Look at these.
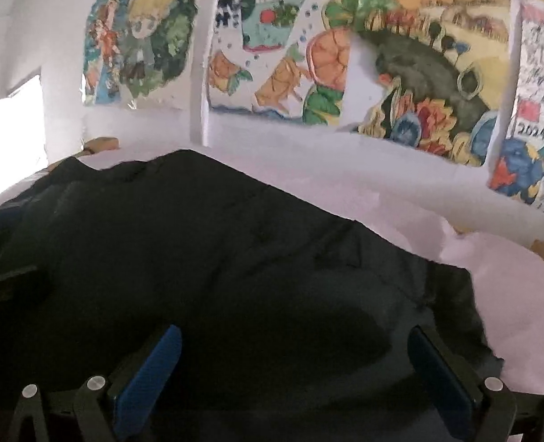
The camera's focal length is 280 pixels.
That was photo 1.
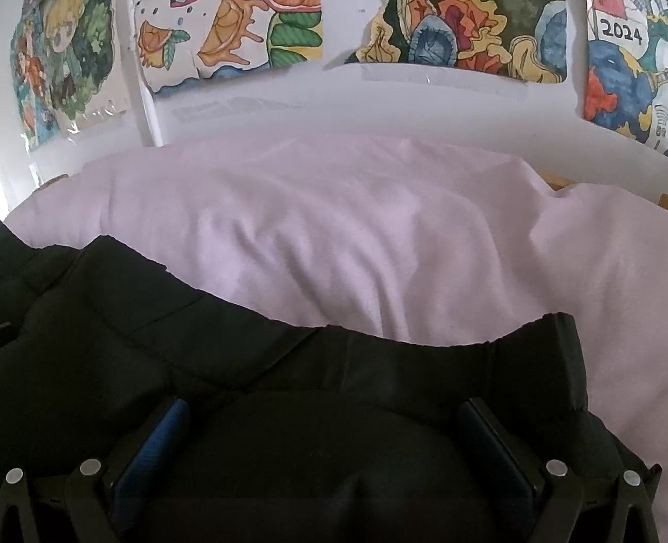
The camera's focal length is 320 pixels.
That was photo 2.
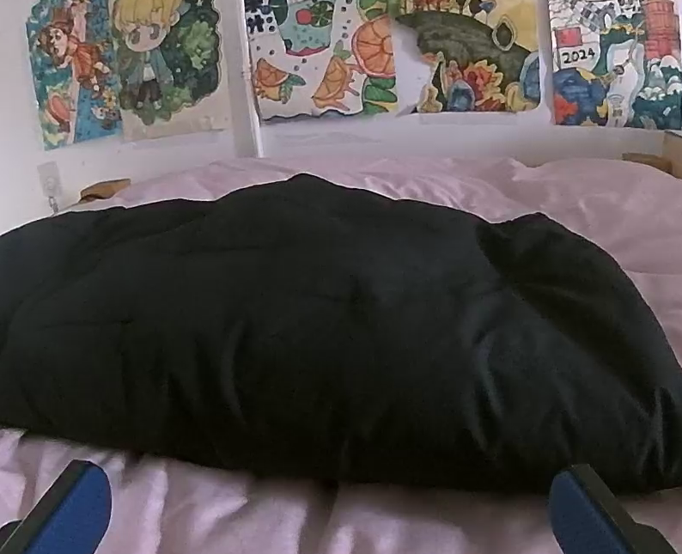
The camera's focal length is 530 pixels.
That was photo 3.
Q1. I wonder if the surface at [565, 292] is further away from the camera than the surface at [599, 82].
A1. no

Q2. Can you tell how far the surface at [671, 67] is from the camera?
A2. It's roughly 78 centimeters from the lens.

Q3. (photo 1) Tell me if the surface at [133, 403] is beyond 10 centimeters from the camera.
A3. no

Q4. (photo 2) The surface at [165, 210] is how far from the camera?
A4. 21 centimeters, roughly.

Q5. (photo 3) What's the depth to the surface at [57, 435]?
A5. I'd estimate 27 centimeters.

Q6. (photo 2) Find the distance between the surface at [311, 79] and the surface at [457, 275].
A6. I get 28 centimeters.

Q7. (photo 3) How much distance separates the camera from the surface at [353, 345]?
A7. That's 22 centimeters.

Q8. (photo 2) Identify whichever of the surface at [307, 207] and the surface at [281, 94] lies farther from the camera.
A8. The surface at [281, 94].

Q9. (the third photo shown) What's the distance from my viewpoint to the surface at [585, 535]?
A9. Estimated at 9 centimeters.

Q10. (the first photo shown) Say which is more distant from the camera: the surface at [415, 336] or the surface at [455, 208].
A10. The surface at [455, 208].

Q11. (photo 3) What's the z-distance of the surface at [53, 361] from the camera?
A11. It's 26 centimeters away.

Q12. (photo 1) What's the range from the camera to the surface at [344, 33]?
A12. I'd estimate 37 centimeters.

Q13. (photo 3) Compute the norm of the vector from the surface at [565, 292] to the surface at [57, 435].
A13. roughly 30 centimeters

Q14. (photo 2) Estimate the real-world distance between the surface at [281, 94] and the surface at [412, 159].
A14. Around 19 centimeters.

